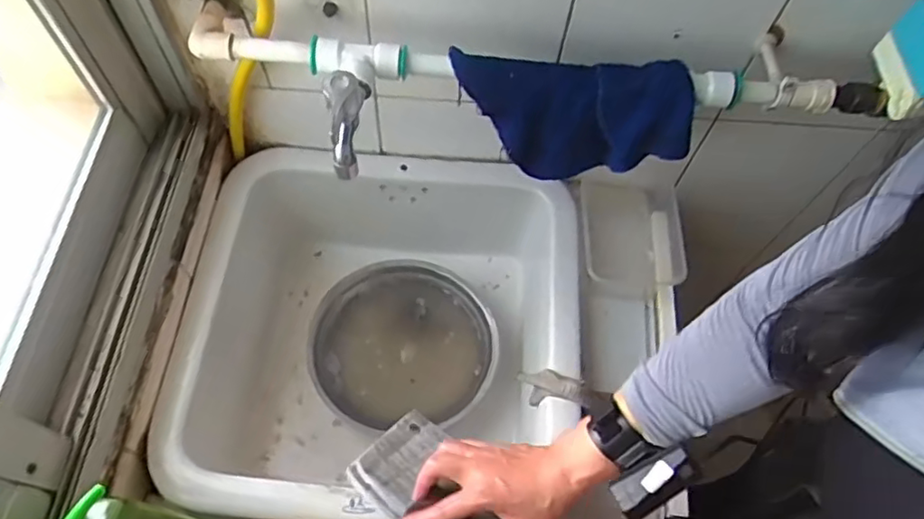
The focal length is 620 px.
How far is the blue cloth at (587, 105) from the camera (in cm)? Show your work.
Opposite edges: (458, 83), (695, 96)
Real size ≈ 25.2 cm
Size in the image = sqrt((695 - 458)^2 + (96 - 83)^2) = 237 px
Depth = focal length * real size / size in the image = 620 * 25.2 / 237 = 65.9 cm
